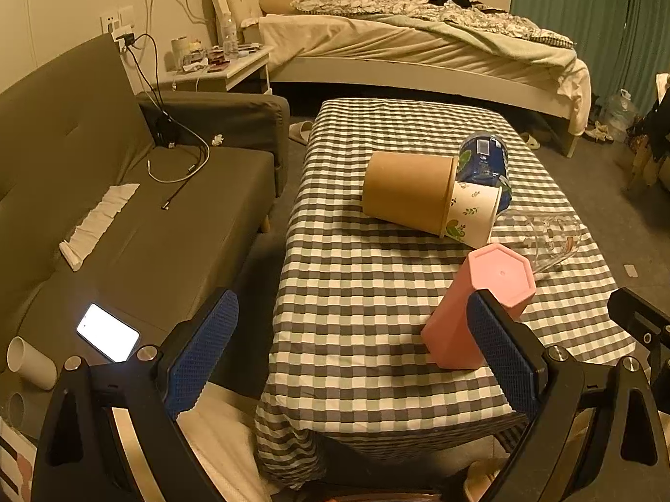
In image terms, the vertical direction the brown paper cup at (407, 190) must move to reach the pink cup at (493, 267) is down.
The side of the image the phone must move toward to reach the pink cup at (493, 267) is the right.
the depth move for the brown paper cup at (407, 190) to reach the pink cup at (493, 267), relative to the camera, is closer
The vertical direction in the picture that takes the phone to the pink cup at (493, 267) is up.
